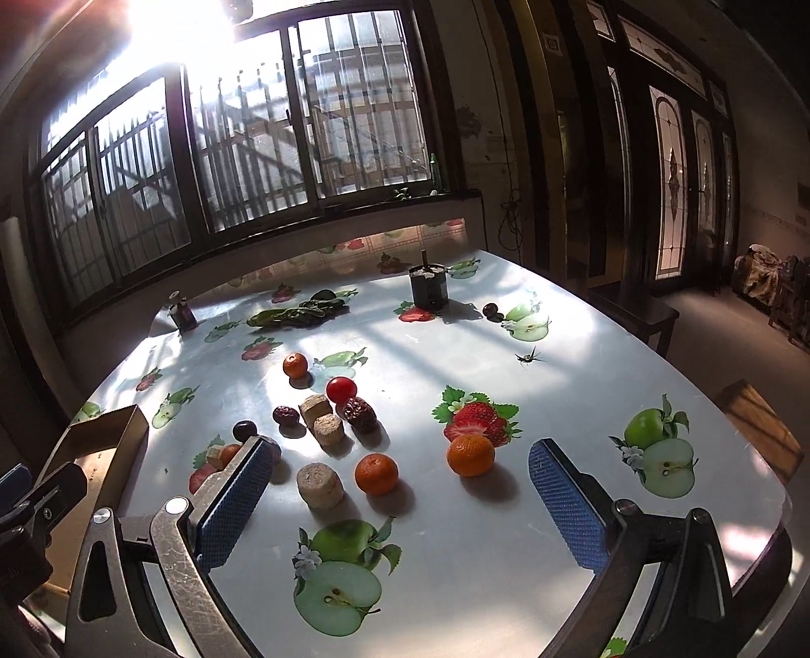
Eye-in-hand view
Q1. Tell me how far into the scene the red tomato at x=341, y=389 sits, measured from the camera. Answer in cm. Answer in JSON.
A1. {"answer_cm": 32}

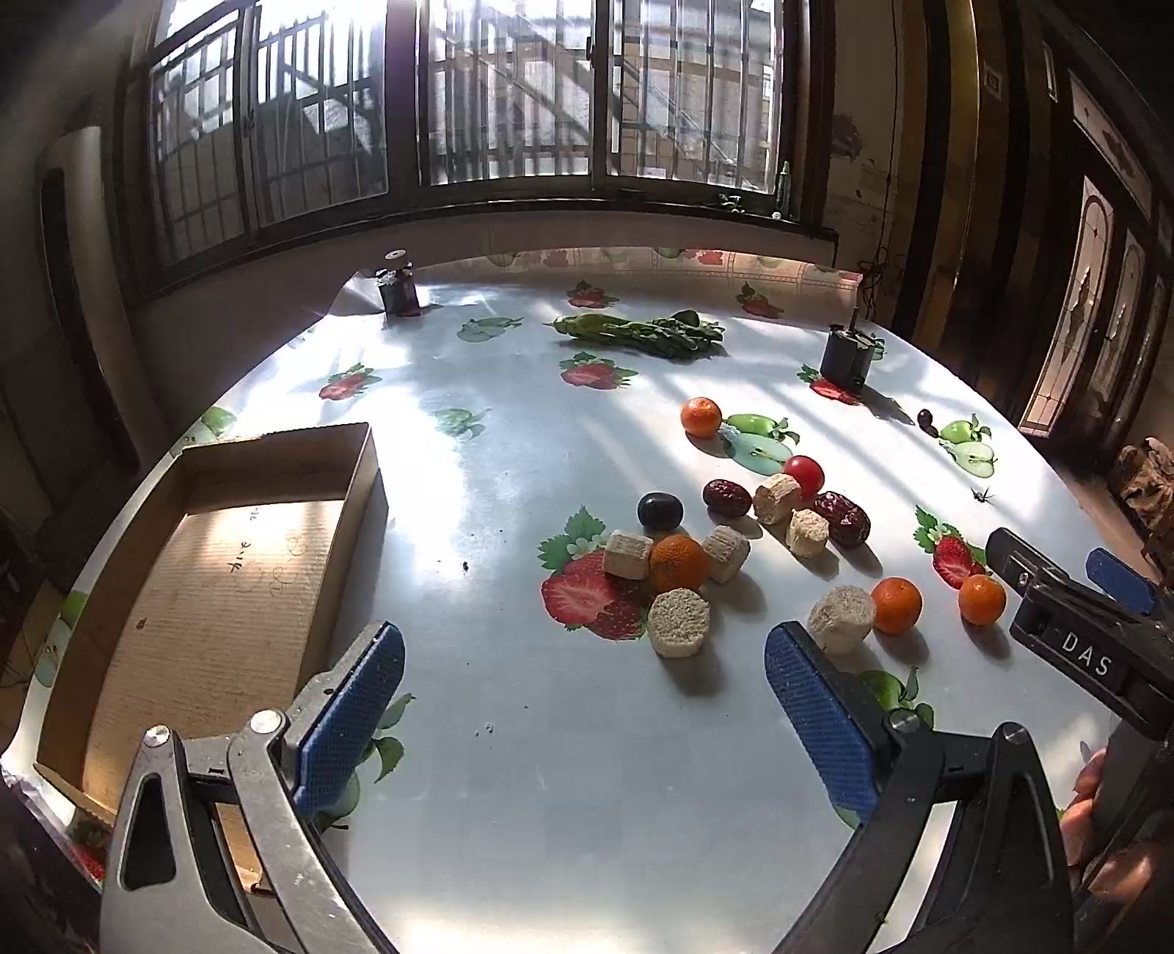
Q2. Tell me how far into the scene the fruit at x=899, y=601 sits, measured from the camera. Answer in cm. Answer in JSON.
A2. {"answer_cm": 20}

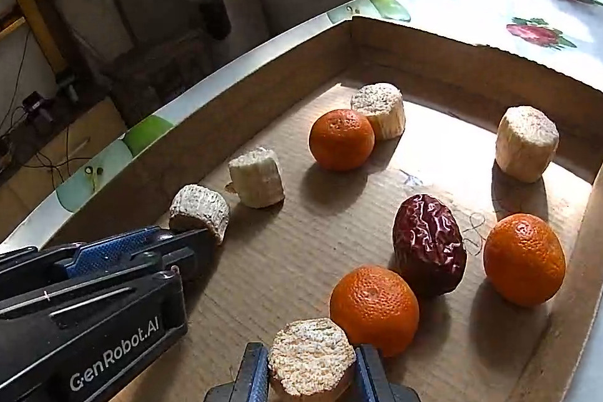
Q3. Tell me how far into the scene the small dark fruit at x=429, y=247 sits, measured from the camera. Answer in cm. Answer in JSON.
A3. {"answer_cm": 13}

